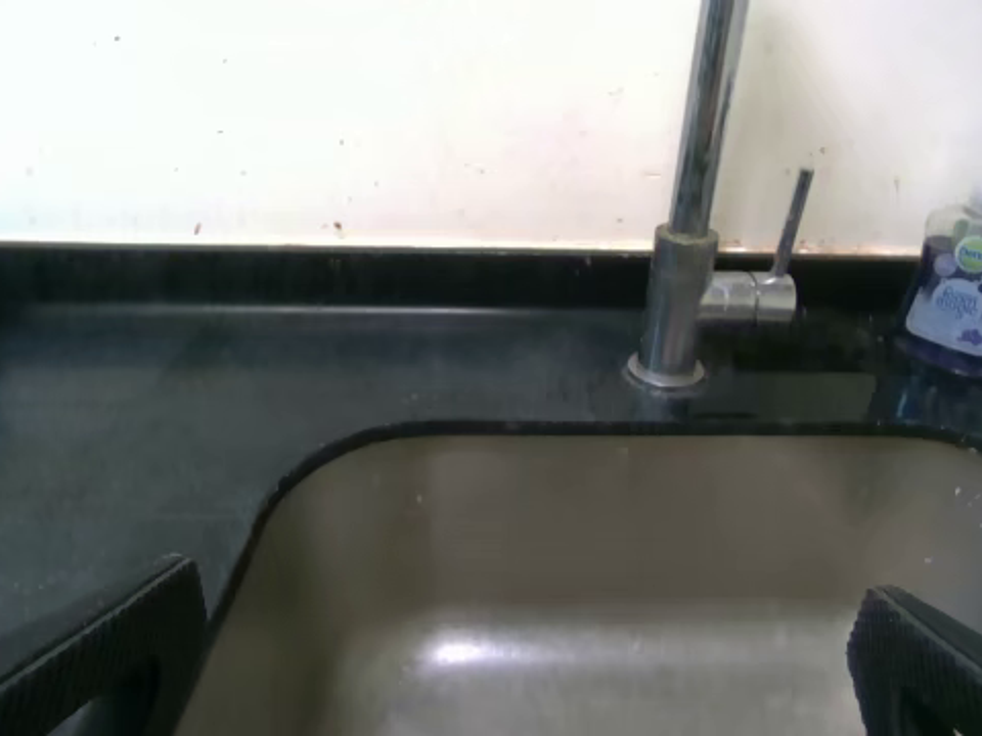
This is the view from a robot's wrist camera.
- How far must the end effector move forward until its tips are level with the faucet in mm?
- 299 mm
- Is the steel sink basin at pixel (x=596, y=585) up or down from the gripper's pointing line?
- down
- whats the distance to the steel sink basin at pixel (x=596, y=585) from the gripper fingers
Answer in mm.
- 377 mm
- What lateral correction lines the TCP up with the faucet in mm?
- right by 93 mm
